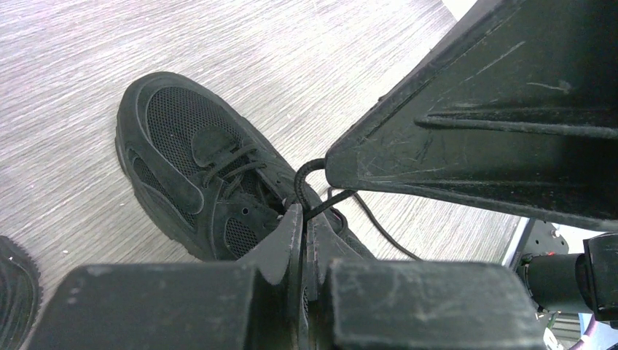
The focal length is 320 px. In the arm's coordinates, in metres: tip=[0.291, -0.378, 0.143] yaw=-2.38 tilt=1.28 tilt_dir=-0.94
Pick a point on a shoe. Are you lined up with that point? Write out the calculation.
Shoe: pixel (209, 173)
Spot straight below the gripper: (302, 214)
Gap right in the picture ≈ -0.040 m
Gap up in the picture ≈ 0.034 m
Picture right, in the arm's axes = (cos(yaw), sin(yaw)) = (cos(-2.38), sin(-2.38)) = (-0.724, -0.690)
Picture up, in the arm's axes = (-sin(yaw), cos(yaw)) = (0.690, -0.724)
Move = gap right × picture right + gap up × picture up = -0.040 × (-0.724, -0.690) + 0.034 × (0.690, -0.724) = (0.052, 0.003) m
Target = tip + move = (0.291, -0.378) + (0.052, 0.003) = (0.343, -0.375) m
Distance to move = √(0.052² + 0.003²) = 0.052 m
Lined up (within 0.02 m)? 0.052 ≥ 0.02, so no
